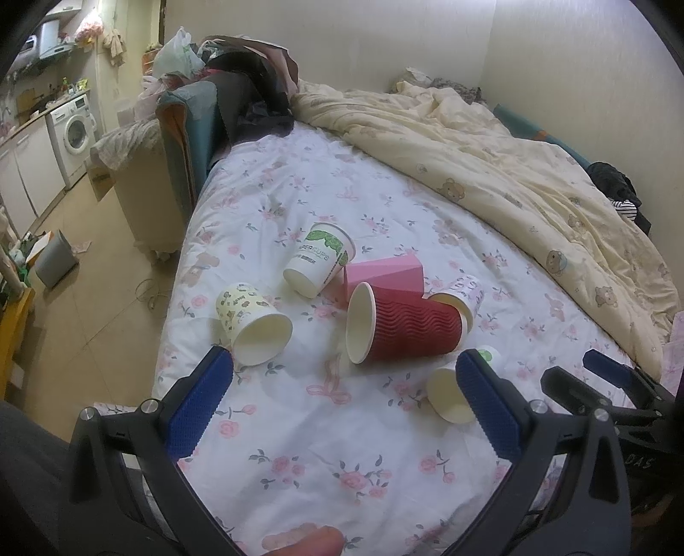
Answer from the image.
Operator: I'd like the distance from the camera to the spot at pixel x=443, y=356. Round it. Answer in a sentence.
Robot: Looking through the camera, the spot at pixel x=443, y=356 is about 0.31 m away.
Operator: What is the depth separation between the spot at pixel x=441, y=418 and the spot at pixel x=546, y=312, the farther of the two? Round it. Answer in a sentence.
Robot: How much farther the spot at pixel x=546, y=312 is than the spot at pixel x=441, y=418 from the camera: 0.12 m.
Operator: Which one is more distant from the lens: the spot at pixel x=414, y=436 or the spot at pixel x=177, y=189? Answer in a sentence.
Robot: Between the spot at pixel x=414, y=436 and the spot at pixel x=177, y=189, the more distant from the lens is the spot at pixel x=177, y=189.
